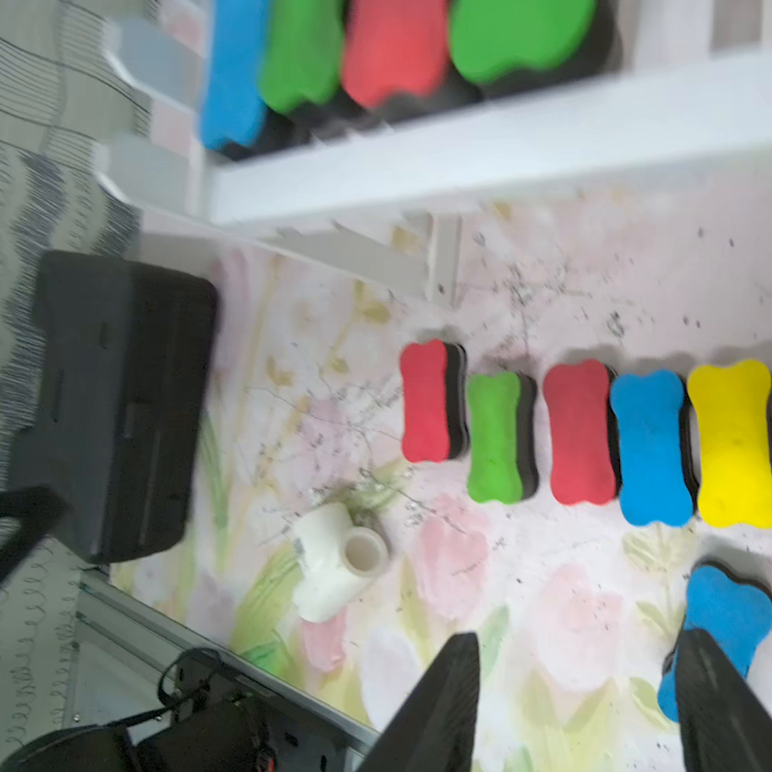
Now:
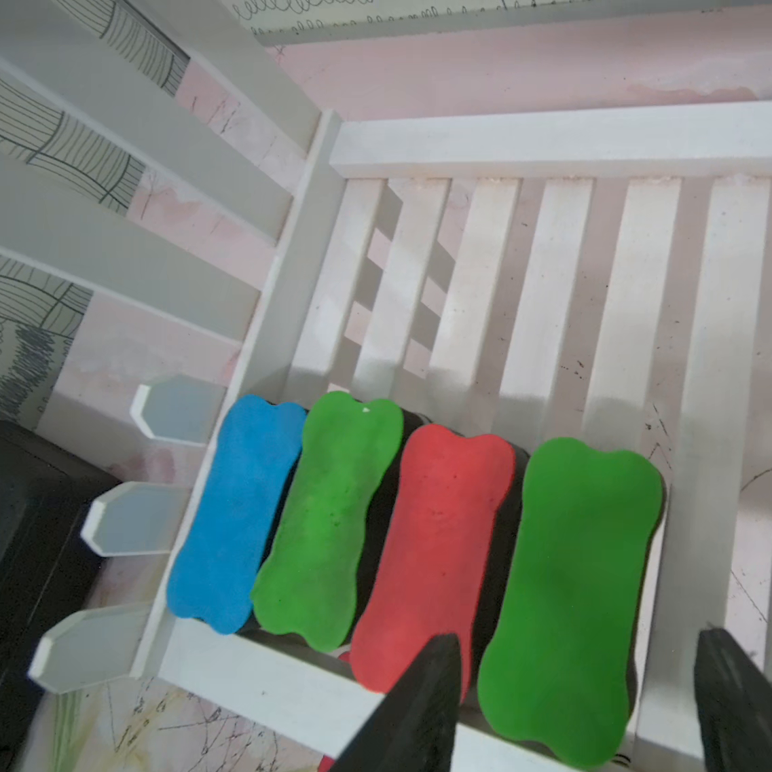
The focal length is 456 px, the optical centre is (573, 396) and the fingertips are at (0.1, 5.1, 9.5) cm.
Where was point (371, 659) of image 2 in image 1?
[360, 69]
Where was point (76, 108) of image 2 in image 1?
out of view
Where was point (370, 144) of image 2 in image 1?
out of view
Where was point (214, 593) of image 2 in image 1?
[233, 113]
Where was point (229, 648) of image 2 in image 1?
[258, 174]
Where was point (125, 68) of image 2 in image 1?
out of view
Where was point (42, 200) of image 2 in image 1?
out of view
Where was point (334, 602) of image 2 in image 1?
[322, 48]
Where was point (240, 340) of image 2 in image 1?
out of view
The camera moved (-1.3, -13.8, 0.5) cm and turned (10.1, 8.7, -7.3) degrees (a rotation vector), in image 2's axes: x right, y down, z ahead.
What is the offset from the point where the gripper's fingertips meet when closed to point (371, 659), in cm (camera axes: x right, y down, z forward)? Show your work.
Match in image 1: (360, 69)
Lens distortion: small
Without the rotation = (360, 69) rotated by (-10.1, -8.7, 7.3) degrees = (337, 133)
Parallax in y = 133 - 659 = -526 px
Pixels from centre = 133 - 396 = -263 px
Depth = (focal length * move down - pixels from centre * move ahead) / parallax = (456 * (-13.8) - (-263) * 0.5) / (-526) = (-6292.8 - (-131.5)) / (-526) = -6161.3 / (-526) = 11.7 cm
Right of the camera ~ -5.2 cm
Down from the camera ~ 6.3 cm
From the fingertips = (right, down, depth) - fingertips = (-5.2, 6.3, 11.7) - (0.1, 5.1, 9.5) = (-5.3, 1.2, 2.2) cm
Between the fingers? no
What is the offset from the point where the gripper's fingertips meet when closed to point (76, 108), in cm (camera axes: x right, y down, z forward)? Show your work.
Match in image 1: out of view, so can't triangulate
Estimated depth ~ 12.3 cm
Right of the camera ~ -13.5 cm
Down from the camera ~ -7.3 cm
From the fingertips = (right, down, depth) - fingertips = (-13.5, -7.3, 12.3) - (0.1, 5.1, 9.5) = (-13.6, -12.4, 2.8) cm
Between the fingers? no
